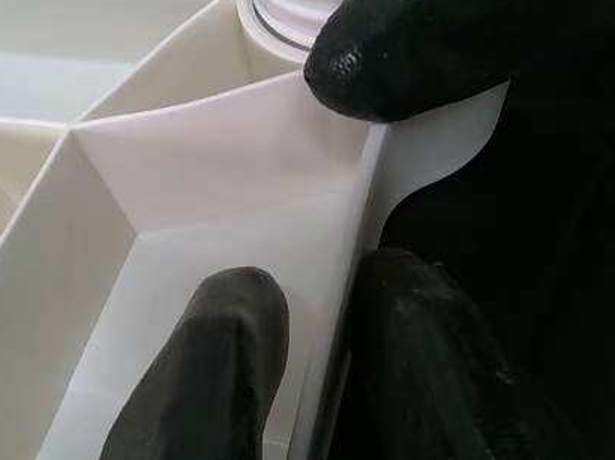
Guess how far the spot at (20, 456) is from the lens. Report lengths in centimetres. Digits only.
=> 11.4
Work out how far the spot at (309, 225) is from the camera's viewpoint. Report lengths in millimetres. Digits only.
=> 136
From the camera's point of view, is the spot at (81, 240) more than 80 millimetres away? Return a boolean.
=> True
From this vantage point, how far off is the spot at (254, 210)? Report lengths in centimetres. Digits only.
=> 14.3
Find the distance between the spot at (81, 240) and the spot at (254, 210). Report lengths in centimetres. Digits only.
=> 4.0
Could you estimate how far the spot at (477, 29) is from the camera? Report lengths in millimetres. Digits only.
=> 87
